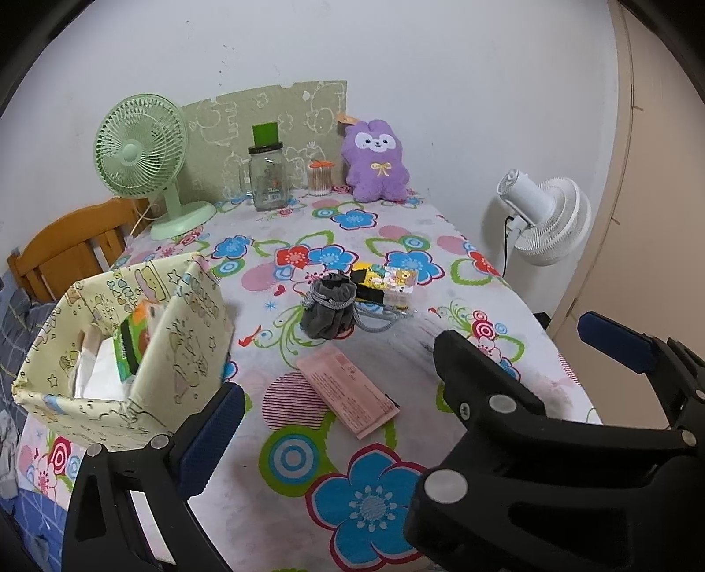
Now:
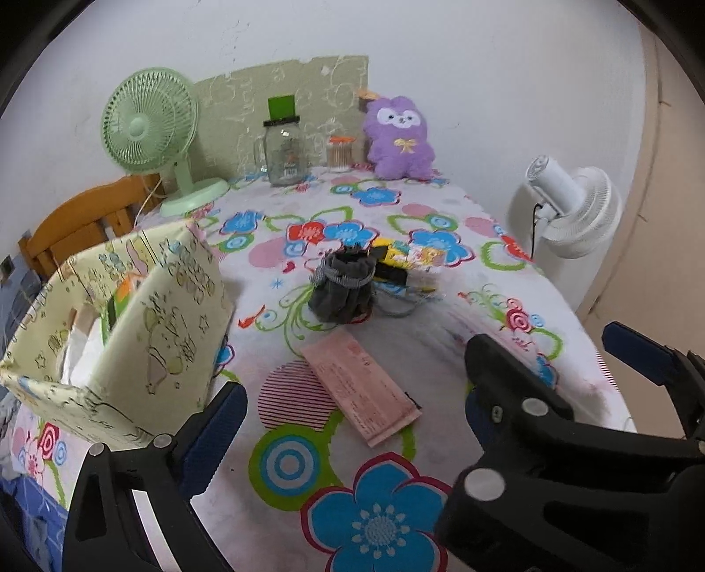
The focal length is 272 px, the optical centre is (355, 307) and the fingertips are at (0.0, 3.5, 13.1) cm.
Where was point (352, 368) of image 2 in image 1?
[340, 376]
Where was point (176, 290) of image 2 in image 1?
[191, 316]
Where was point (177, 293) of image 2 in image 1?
[192, 318]
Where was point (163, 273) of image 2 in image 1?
[181, 303]
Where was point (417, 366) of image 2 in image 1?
[394, 373]
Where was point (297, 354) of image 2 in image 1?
[292, 367]
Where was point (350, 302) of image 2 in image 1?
[336, 321]
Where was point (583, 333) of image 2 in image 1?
[545, 337]
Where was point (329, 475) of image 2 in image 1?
[327, 465]
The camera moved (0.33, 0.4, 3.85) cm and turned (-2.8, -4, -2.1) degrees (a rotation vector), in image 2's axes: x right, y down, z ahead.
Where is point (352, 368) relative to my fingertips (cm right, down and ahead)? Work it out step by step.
In image 1: (340, 376)
Lens distortion: small
Corrected for the turn = (340, 376) rotated by (2.8, 4, 2.1) degrees = (357, 362)
Disparity in y = 362 - 368 = -6 px, too small to triangulate
Depth ≈ 18.1 cm
Right of the camera = (x - centre x) · depth / focal length = (352 - 355) · 18.1 / 272 = -0.2 cm
Down from the camera = (y - centre y) · depth / focal length = (368 - 307) · 18.1 / 272 = 4.1 cm
Offset = (right, down, depth) - fingertips = (-0.2, 4.1, 18.1) - (0.0, 3.5, 13.1) = (-0.2, 0.6, 5.0) cm
If I closed now, would that point be between the fingertips? no
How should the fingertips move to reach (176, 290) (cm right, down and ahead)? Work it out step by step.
In image 1: (191, 316)
Lens distortion: too large to triangulate
Depth ≈ 14.0 cm
Right of the camera ≈ -11.0 cm
Down from the camera ≈ -1.1 cm
Offset = (right, down, depth) - fingertips = (-11.0, -1.1, 14.0) - (0.0, 3.5, 13.1) = (-11.0, -4.6, 0.9) cm
If I closed now, would that point be between the fingertips? no
